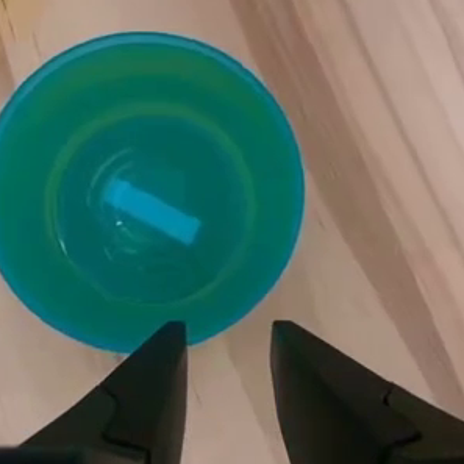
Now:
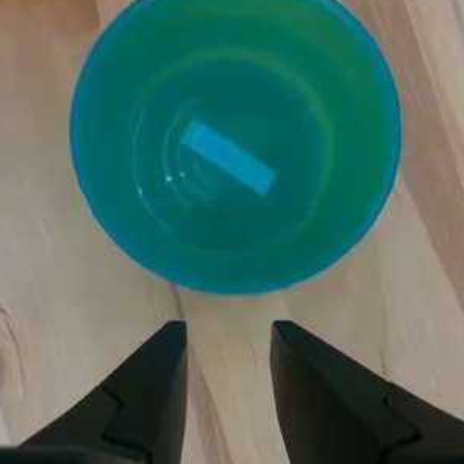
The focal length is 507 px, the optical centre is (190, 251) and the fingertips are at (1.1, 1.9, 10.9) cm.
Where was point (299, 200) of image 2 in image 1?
[226, 245]
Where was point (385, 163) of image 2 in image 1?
[295, 209]
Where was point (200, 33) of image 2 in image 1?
[107, 95]
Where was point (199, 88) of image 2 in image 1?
[115, 146]
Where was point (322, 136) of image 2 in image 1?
[242, 181]
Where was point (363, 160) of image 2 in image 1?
[277, 204]
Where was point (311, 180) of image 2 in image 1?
[236, 225]
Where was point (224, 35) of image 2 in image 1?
[131, 93]
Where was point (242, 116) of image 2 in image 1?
[162, 169]
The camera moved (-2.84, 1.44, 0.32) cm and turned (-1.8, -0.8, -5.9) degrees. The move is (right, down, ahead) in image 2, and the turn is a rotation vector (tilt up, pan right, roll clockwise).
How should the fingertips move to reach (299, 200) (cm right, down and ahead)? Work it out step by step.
In image 1: (226, 245)
Lens distortion: small
Corrected for the turn = (226, 245) rotated by (1.8, 0.8, 5.9) degrees = (234, 233)
Disparity in x = 234 - 299 = -65 px
Pixels from centre = 234 - 190 = 44 px
Depth = (focal length * move right - pixels from centre * move ahead) / disparity = (507 * (-2.84) - 44 * 0.32) / (-65) = (-1439.88 - 14.08) / (-65) = -1453.96 / (-65) = 22.4 cm
Right of the camera = (x - centre x) * depth / focal length = (299 - 190) * 22.4 / 507 = 4.8 cm
Down from the camera = (y - centre y) * depth / focal length = (200 - 251) * 22.4 / 507 = -2.3 cm
From the fingertips = (right, down, depth) - fingertips = (4.8, -2.3, 22.4) - (1.1, 1.9, 10.9) = (3.7, -4.2, 11.5) cm
Between the fingers? no
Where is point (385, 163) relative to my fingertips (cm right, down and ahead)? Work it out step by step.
In image 1: (295, 209)
Lens distortion: small
Corrected for the turn = (295, 209) rotated by (1.8, 0.8, 5.9) degrees = (307, 204)
Disparity in x = 307 - 385 = -78 px
Pixels from centre = 307 - 190 = 117 px
Depth = (focal length * move right - pixels from centre * move ahead) / disparity = (507 * (-2.84) - 117 * 0.32) / (-78) = (-1439.88 - 37.44) / (-78) = -1477.32 / (-78) = 18.9 cm
Right of the camera = (x - centre x) * depth / focal length = (385 - 190) * 18.9 / 507 = 7.3 cm
Down from the camera = (y - centre y) * depth / focal length = (163 - 251) * 18.9 / 507 = -3.3 cm
From the fingertips = (right, down, depth) - fingertips = (7.3, -3.3, 18.9) - (1.1, 1.9, 10.9) = (6.2, -5.2, 8.0) cm
Between the fingers? no
